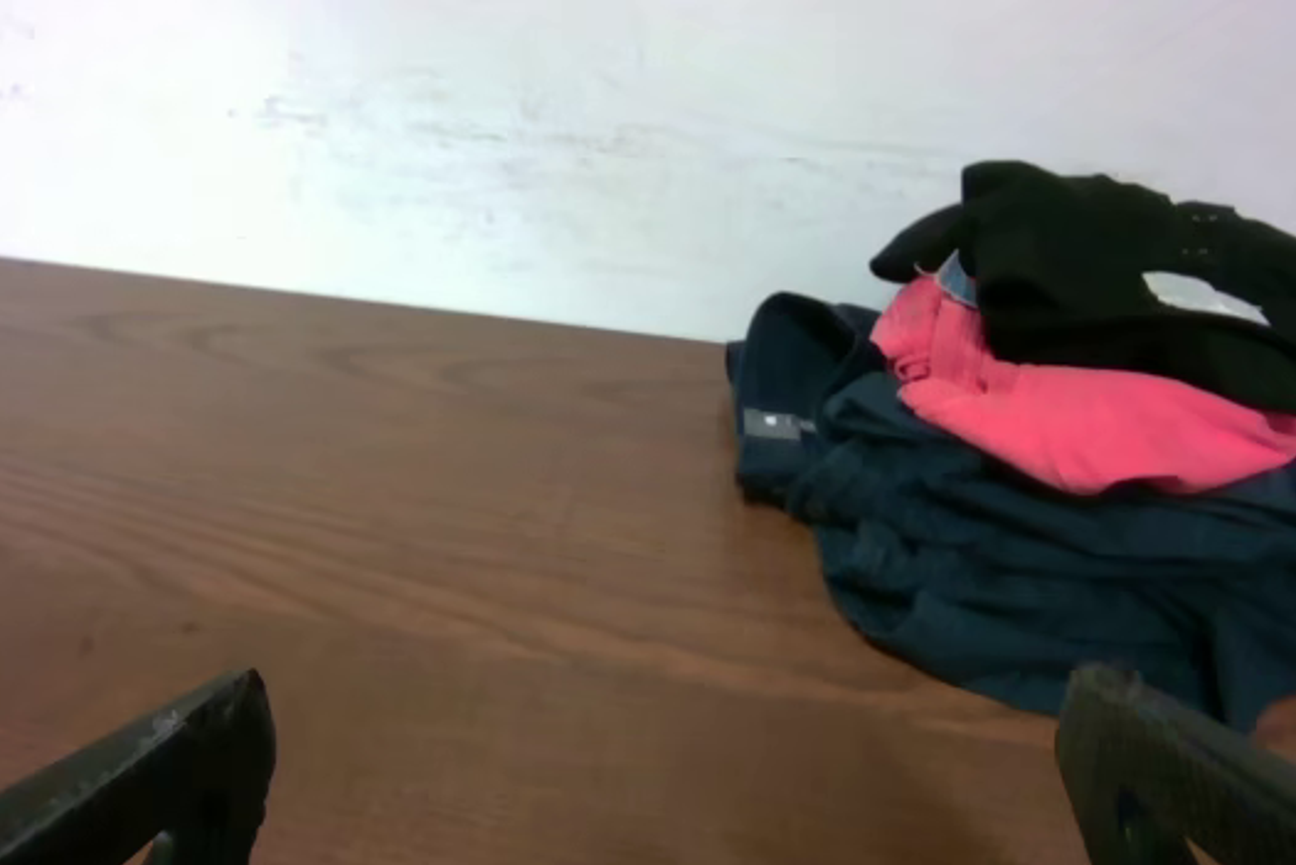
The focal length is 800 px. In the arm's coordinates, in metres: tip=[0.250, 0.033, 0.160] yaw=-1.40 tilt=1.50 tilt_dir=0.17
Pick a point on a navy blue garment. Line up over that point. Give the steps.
Navy blue garment: pixel (1013, 580)
Where the gripper would land: below the image
Error right in the image ≈ 0.155 m
Error up in the image ≈ 0.207 m
Image right, in the arm's axes = (cos(yaw), sin(yaw)) = (cos(-1.40), sin(-1.40)) = (0.170, -0.985)
Image up, in the arm's axes = (-sin(yaw), cos(yaw)) = (0.985, 0.170)
Move = error right · image right + error up · image up = 0.155 · (0.170, -0.985) + 0.207 · (0.985, 0.170) = (0.230, -0.117) m
Goal = tip + move = (0.250, 0.033) + (0.230, -0.117) = (0.480, -0.084) m
Length of the move = √(0.230² + (-0.117)²) = 0.258 m
Lined up before the move (within 0.02 m)? 0.258 ≥ 0.02, so no
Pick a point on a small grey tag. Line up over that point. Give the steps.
Small grey tag: pixel (777, 427)
Where the gripper would land: below the image
Error right in the image ≈ 0.065 m
Error up in the image ≈ 0.310 m
Image right, in the arm's axes = (cos(yaw), sin(yaw)) = (cos(-1.40), sin(-1.40)) = (0.170, -0.985)
Image up, in the arm's axes = (-sin(yaw), cos(yaw)) = (0.985, 0.170)
Move = error right · image right + error up · image up = 0.065 · (0.170, -0.985) + 0.310 · (0.985, 0.170) = (0.316, -0.011) m
Goal = tip + move = (0.250, 0.033) + (0.316, -0.011) = (0.566, 0.022) m
Length of the move = √(0.316² + (-0.011)²) = 0.316 m
Lined up before the move (within 0.02 m)? 0.316 ≥ 0.02, so no
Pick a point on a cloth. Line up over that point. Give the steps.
Cloth: pixel (1095, 430)
Where the gripper would land: below the image
Error right in the image ≈ 0.181 m
Error up in the image ≈ 0.224 m
Image right, in the arm's axes = (cos(yaw), sin(yaw)) = (cos(-1.40), sin(-1.40)) = (0.170, -0.985)
Image up, in the arm's axes = (-sin(yaw), cos(yaw)) = (0.985, 0.170)
Move = error right · image right + error up · image up = 0.181 · (0.170, -0.985) + 0.224 · (0.985, 0.170) = (0.251, -0.140) m
Goal = tip + move = (0.250, 0.033) + (0.251, -0.140) = (0.501, -0.107) m
Length of the move = √(0.251² + (-0.140)²) = 0.287 m
Lined up before the move (within 0.02 m)? 0.287 ≥ 0.02, so no
